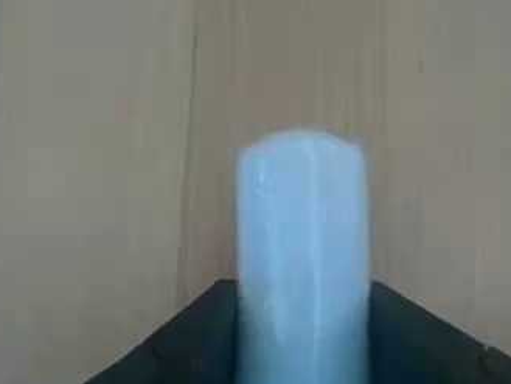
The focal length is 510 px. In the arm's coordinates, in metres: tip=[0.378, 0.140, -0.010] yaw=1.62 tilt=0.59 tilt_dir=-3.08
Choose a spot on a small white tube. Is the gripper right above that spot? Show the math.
Small white tube: at (302, 213)
Spot straight below the gripper: (300, 316)
Gap right in the picture ≈ 0.000 m
Gap up in the picture ≈ 0.018 m
Picture right, in the arm's axes = (cos(yaw), sin(yaw)) = (cos(1.62), sin(1.62)) = (-0.049, 0.999)
Picture up, in the arm's axes = (-sin(yaw), cos(yaw)) = (-0.999, -0.049)
Move = gap right * picture right + gap up * picture up = 0.000 * (-0.049, 0.999) + 0.018 * (-0.999, -0.049) = (-0.018, -0.001) m
Goal = tip + move = (0.378, 0.140) + (-0.018, -0.001) = (0.360, 0.139) m
Distance to move = sqrt((-0.018)^2 + (-0.001)^2) = 0.018 m
Lined up (within 0.02 m)? 0.018 < 0.02, so yes
